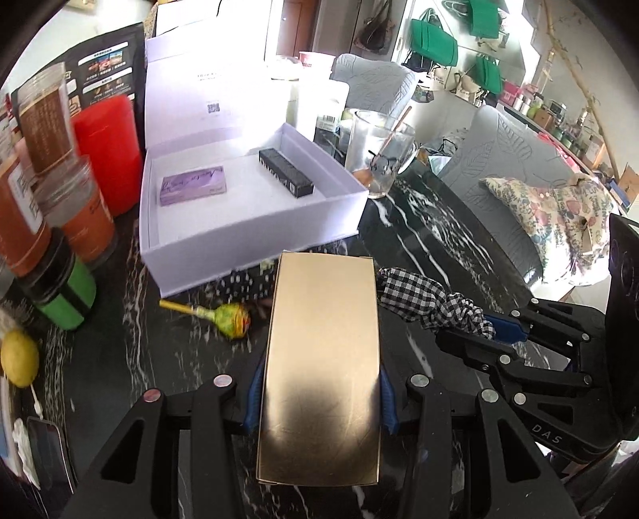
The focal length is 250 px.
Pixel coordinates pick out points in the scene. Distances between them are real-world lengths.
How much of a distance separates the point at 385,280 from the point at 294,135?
0.948 ft

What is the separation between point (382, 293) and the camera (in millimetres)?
138

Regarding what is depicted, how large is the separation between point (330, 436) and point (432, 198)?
396 millimetres

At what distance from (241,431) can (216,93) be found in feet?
1.405

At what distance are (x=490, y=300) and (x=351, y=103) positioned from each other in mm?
777

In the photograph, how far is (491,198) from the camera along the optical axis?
1.429ft

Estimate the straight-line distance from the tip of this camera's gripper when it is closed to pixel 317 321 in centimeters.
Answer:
3.8

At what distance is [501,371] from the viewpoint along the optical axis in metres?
0.096

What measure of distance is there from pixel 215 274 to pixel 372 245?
17.1 centimetres

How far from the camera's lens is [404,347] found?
201mm

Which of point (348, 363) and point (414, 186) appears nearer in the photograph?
point (348, 363)

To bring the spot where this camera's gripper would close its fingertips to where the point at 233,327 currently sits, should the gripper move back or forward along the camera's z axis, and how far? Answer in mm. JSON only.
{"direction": "forward", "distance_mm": 39}

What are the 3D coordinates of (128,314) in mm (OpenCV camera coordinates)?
(-175, 41, 174)

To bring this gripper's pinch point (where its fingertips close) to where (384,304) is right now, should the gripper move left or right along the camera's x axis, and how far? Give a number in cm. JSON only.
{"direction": "right", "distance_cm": 4.0}

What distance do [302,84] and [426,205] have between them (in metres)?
0.294

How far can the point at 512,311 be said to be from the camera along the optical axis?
128 millimetres

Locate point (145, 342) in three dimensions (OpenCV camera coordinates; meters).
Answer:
(-0.147, 0.061, 0.164)

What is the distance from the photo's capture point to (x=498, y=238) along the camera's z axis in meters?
0.451

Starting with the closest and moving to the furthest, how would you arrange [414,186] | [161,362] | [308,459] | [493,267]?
[308,459], [161,362], [493,267], [414,186]

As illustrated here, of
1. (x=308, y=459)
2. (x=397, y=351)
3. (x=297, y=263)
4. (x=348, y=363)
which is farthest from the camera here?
(x=397, y=351)

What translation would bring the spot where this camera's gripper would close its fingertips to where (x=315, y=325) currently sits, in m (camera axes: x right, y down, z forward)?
(-0.001, -0.013, -0.036)

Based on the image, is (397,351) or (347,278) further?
(397,351)

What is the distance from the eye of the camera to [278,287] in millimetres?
102

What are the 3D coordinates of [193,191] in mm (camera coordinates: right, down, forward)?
(-155, -99, 266)

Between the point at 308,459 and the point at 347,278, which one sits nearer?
the point at 308,459

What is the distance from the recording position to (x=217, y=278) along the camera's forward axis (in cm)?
21.5

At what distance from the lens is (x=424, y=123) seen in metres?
1.828
